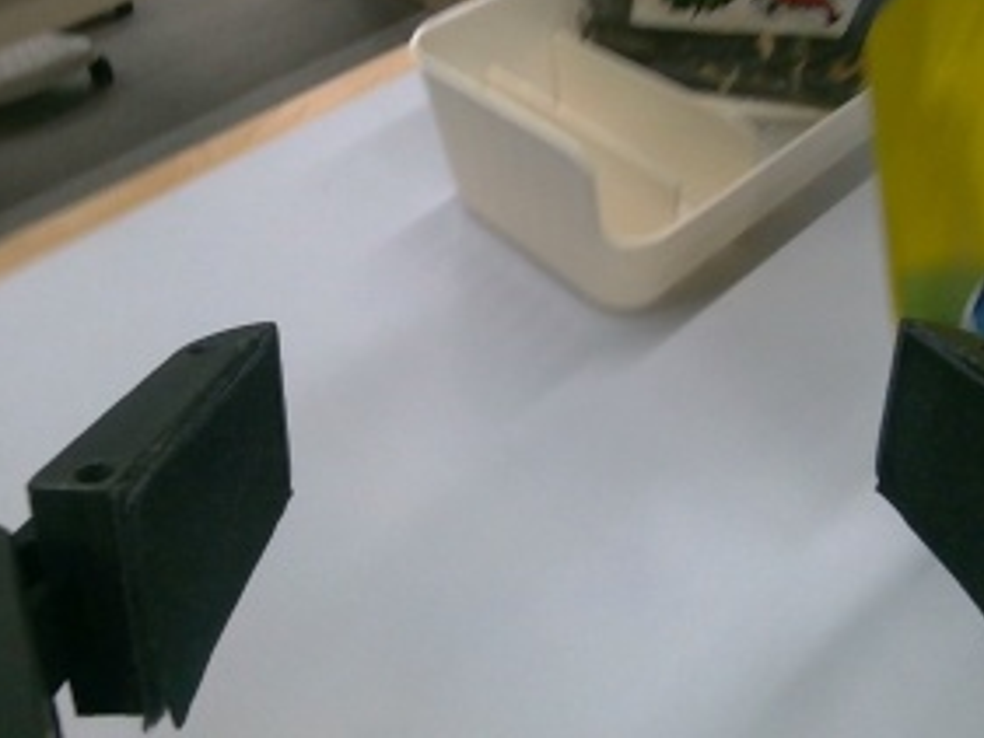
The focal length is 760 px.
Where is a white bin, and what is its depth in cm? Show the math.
Pixel: (621, 169)
Edge pixels: (414, 46), (763, 216)
Apparent size = sqrt((763 - 414)^2 + (216 - 46)^2) = 388 px
Physical size ≈ 17.5 cm
Depth = focal length * physical size / apparent size = 760 * 17.5 / 388 = 34.3 cm
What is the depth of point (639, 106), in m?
0.363
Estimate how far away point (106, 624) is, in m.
0.064
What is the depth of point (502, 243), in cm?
37.6
